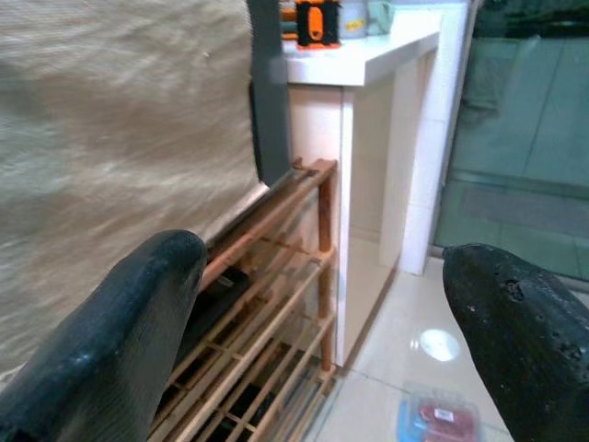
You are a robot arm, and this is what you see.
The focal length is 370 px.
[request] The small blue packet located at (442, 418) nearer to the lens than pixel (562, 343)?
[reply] no
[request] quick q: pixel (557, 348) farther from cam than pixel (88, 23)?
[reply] no
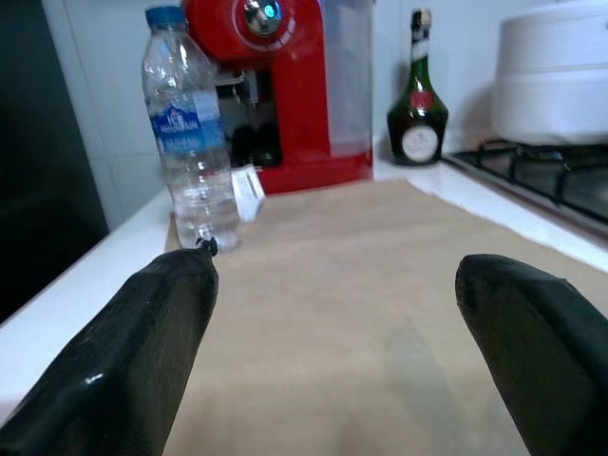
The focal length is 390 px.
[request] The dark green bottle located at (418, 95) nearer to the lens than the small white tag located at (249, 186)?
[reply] no
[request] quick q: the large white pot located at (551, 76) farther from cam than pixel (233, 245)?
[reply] yes
